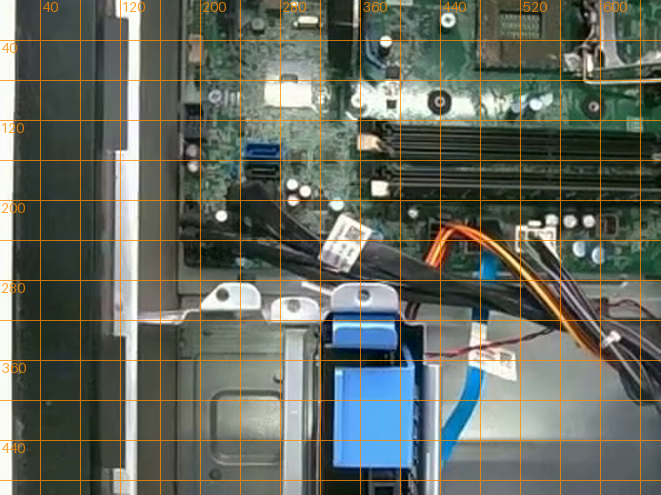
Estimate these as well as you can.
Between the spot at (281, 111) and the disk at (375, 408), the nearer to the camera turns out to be the disk at (375, 408).
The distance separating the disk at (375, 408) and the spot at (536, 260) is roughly 13.7 centimetres.
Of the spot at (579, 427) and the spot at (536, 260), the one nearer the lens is the spot at (536, 260).
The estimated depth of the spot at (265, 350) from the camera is 32.2 centimetres.
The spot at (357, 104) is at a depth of 31.8 centimetres.
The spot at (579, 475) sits 32.2 centimetres from the camera.
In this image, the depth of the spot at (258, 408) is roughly 32.0 centimetres.
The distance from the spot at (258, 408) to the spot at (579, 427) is 16.2 centimetres.
